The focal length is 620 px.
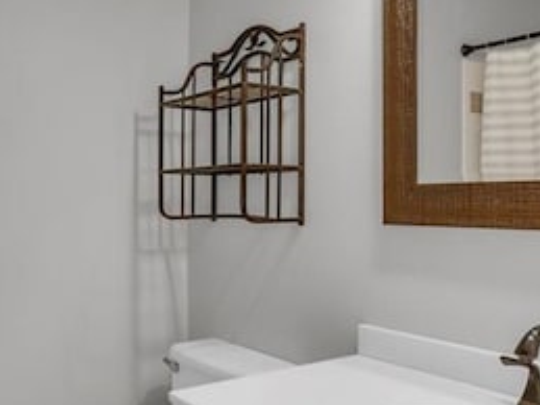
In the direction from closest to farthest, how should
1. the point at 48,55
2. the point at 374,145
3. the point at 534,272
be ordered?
the point at 534,272 < the point at 374,145 < the point at 48,55

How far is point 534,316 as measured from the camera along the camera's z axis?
120 centimetres

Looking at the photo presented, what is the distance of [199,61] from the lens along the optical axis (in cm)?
218

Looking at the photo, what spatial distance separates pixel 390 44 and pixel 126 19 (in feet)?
3.31

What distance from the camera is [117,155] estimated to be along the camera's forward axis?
6.73ft

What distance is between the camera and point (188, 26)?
2.22 meters

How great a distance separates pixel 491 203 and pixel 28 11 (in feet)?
4.74

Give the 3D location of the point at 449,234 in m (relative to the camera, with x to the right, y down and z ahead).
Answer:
(0.39, 0.07, 1.36)

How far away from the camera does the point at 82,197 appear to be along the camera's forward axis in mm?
1977

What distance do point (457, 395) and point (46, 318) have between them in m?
1.26

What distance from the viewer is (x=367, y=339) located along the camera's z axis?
1500 mm

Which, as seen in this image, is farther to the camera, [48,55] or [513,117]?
[48,55]

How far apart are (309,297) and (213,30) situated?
97cm

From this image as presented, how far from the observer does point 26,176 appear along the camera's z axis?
1868 millimetres

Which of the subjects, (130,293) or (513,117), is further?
(130,293)

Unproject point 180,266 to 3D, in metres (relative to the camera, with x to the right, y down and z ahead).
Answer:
(-0.32, 0.23, 2.21)

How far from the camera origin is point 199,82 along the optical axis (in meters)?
2.16

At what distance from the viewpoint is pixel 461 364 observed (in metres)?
1.29

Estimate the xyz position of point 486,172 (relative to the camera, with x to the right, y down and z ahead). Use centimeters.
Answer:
(44, -6, 130)

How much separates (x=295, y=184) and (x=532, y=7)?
29.8 inches

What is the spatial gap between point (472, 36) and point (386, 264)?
54 cm

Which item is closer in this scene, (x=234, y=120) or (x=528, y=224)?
(x=528, y=224)

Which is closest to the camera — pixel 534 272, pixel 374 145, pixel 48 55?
pixel 534 272
